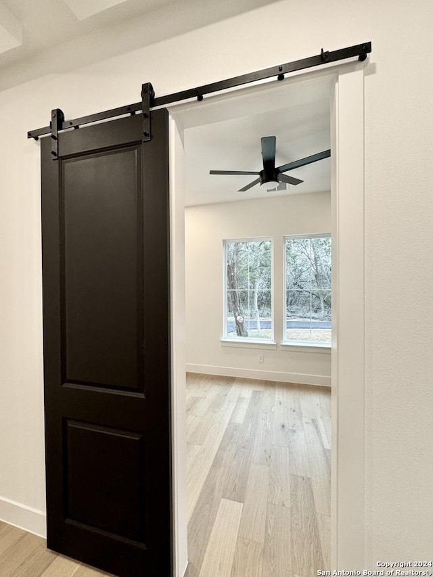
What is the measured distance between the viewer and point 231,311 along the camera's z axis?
4426 mm

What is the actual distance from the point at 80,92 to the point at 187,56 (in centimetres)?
63

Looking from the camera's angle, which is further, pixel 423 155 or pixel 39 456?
pixel 39 456

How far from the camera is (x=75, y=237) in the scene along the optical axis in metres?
1.32

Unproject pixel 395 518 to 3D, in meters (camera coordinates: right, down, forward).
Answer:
(0.69, 0.89, 0.95)

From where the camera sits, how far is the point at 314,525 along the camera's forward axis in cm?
153

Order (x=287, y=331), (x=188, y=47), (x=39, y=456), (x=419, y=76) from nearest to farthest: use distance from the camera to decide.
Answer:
(x=419, y=76) < (x=188, y=47) < (x=39, y=456) < (x=287, y=331)

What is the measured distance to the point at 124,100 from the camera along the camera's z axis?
127 cm

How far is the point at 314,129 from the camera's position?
222 cm

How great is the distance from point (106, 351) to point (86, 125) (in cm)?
120

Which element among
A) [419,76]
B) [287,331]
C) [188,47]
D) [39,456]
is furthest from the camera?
[287,331]

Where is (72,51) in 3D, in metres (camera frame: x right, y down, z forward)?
(-0.80, -1.32, 1.37)

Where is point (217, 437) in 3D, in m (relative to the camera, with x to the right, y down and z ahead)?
(0.01, 1.48, 2.45)

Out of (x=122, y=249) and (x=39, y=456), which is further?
(x=39, y=456)

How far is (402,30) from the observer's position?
94cm

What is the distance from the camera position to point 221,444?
7.66 ft

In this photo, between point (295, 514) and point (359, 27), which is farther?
point (295, 514)

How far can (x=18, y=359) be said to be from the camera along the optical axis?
1.51 m

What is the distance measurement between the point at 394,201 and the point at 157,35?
1360 mm

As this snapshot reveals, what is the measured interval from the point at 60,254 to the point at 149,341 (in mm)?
709

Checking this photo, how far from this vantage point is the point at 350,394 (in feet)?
3.23

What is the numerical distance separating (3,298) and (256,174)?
8.04 feet

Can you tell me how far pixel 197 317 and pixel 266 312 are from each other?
1232 millimetres
